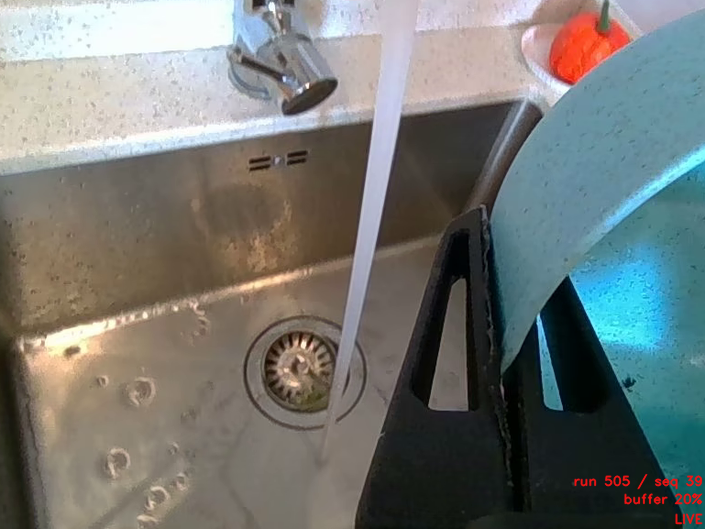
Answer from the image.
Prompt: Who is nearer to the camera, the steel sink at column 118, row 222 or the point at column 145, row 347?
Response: The steel sink at column 118, row 222.

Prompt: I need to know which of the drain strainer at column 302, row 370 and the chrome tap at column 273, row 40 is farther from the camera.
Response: The drain strainer.

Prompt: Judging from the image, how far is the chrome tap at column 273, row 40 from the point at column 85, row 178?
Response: ~17 cm.

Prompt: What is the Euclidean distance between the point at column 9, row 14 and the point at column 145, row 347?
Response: ~30 cm.

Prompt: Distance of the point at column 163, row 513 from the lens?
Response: ~52 cm.

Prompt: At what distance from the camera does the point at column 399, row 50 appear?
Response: ~25 cm.

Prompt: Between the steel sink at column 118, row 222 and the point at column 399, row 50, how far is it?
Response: ~34 cm.

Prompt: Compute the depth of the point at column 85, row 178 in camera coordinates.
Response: ~46 cm.

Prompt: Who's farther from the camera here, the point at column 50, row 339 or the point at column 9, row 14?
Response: The point at column 50, row 339.

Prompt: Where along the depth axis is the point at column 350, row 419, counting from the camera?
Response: ~59 cm.

